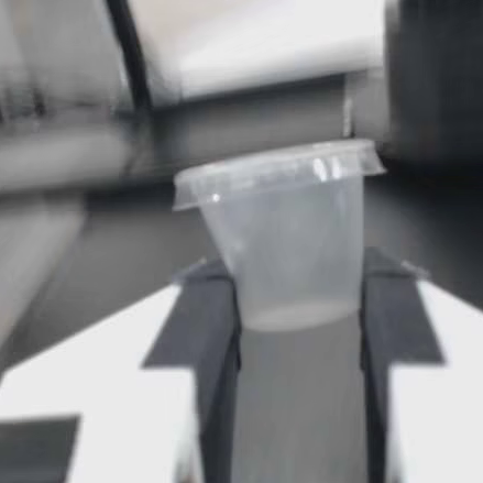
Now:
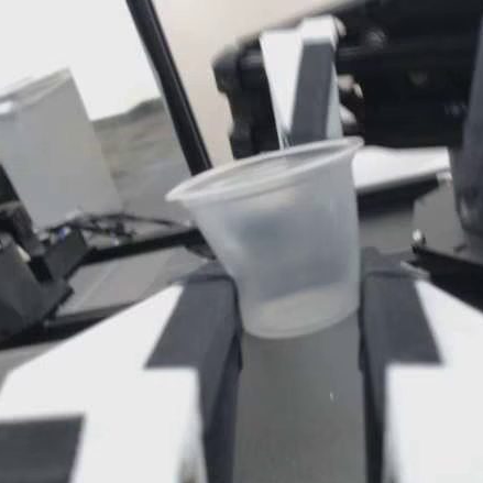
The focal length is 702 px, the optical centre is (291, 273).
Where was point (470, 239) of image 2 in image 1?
[396, 132]
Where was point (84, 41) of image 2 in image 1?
out of view
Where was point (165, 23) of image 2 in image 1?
out of view
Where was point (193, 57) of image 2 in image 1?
out of view
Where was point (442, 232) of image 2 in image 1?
[371, 126]
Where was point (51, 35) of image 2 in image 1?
out of view
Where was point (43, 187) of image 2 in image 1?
out of view
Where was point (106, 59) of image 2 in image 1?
out of view
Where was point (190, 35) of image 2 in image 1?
out of view
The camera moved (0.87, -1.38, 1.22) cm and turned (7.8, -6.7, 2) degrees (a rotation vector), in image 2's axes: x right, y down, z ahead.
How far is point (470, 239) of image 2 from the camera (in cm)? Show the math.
Match in image 1: (396, 132)
Lens distortion: small
With the camera's turn undone = (396, 132) rotated by (-7.8, 6.7, -2) degrees = (476, 222)
Parallax in y = 222 − 239 = -17 px
Pixels from centre = 222 − 273 = -51 px
Depth = (focal length × move down − pixels from centre × move ahead) / parallax = (702 × (-1.38) − (-51) × 1.22) / (-17) = (-968.76 − (-62.22)) / (-17) = -906.54 / (-17) = 53.3 cm
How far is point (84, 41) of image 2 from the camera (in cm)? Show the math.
Match in image 1: out of view, so can't triangulate
Estimated depth ≈ 363.4 cm
